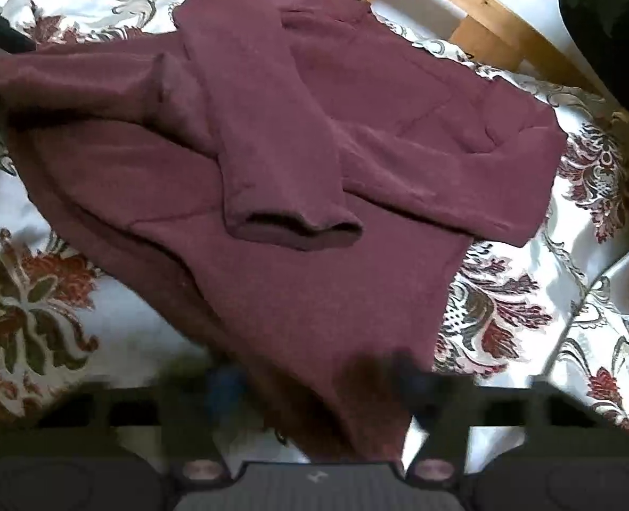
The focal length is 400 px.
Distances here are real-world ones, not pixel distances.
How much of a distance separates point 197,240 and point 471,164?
0.28 m

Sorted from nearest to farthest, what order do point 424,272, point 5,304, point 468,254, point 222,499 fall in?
point 222,499, point 5,304, point 424,272, point 468,254

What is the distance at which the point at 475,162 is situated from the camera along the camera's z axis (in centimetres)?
35.4

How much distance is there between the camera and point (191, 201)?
20.6cm

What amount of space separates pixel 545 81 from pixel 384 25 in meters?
0.28

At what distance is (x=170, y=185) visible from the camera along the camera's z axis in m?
0.20

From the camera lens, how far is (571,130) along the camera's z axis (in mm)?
399

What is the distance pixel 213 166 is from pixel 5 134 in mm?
128

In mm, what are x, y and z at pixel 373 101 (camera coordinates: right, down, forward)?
(58, -153, 369)

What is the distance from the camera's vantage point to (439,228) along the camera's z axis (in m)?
0.29

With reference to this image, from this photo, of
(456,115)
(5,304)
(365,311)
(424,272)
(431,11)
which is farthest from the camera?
(431,11)

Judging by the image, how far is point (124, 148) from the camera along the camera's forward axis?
0.659 ft

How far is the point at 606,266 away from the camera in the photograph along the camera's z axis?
1.090ft

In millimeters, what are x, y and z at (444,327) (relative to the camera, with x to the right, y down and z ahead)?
(82, 45, 237)

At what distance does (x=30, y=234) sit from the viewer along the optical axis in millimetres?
141

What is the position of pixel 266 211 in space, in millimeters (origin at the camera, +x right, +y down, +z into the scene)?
(-26, -24, 211)

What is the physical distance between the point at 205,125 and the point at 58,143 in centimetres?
9.2

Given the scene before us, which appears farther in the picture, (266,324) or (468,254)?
(468,254)

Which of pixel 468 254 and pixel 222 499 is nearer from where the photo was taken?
pixel 222 499

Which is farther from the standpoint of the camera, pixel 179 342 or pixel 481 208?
pixel 481 208

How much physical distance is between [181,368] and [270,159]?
140 mm

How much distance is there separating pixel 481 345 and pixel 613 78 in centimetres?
37.1

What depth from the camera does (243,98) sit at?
0.27 meters
